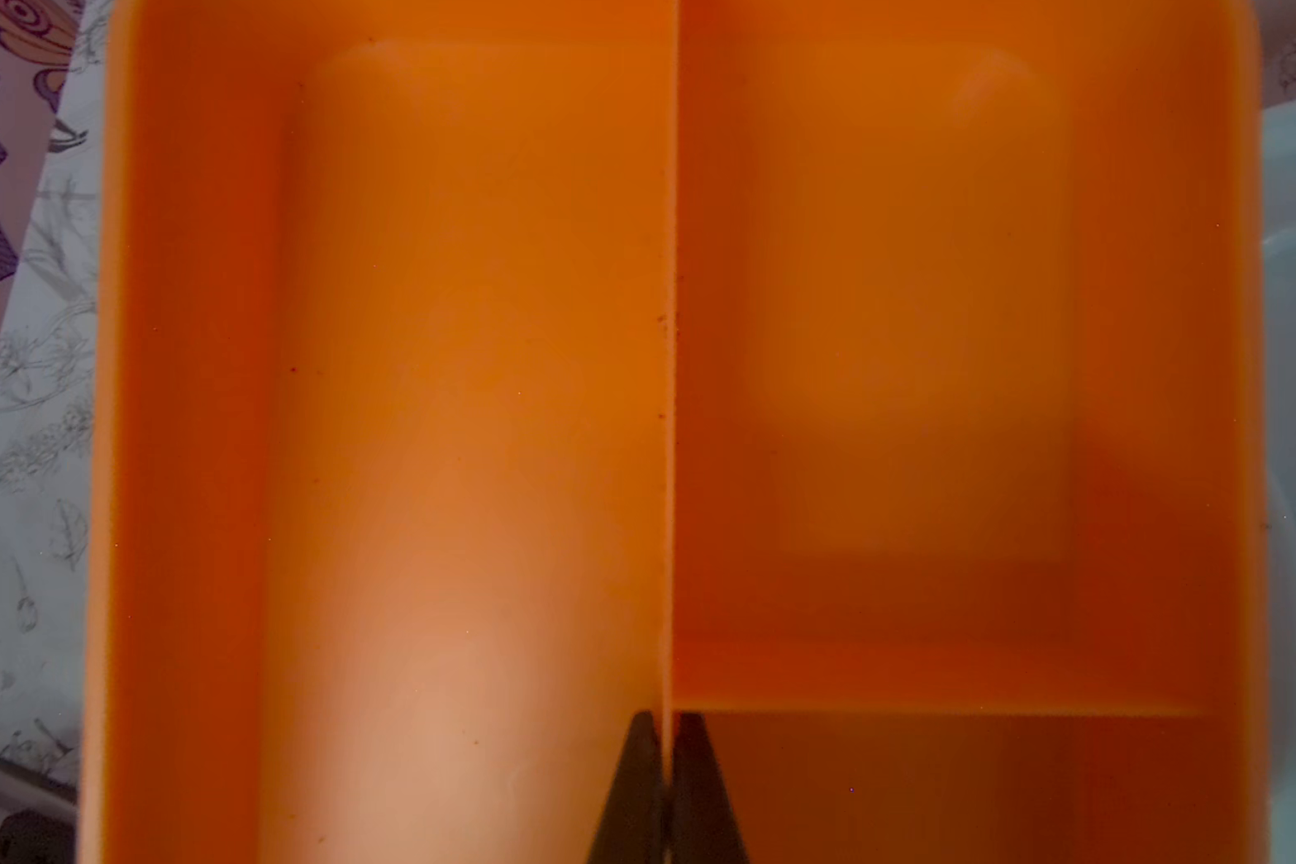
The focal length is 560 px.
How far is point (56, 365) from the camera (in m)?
0.410
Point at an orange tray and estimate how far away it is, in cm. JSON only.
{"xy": [547, 307], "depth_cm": 10.2}
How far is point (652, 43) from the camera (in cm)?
10.2
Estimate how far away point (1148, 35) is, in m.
0.087
